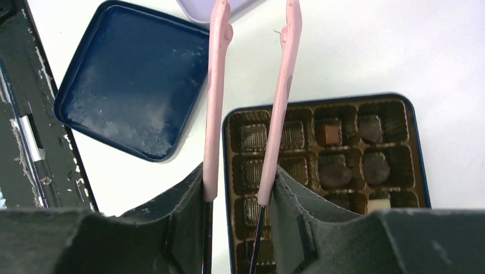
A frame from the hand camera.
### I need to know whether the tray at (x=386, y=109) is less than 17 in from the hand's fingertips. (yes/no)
yes

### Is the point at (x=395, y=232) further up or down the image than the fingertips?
In the image, the point at (x=395, y=232) appears further down.

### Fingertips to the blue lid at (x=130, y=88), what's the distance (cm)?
Approximately 24.7 cm.

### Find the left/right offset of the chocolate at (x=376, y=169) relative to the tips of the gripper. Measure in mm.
Looks like 144 mm right.

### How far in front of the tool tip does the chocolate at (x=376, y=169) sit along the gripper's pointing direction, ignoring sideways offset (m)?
Close to 0.056 m.

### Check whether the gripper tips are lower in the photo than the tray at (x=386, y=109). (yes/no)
Yes.

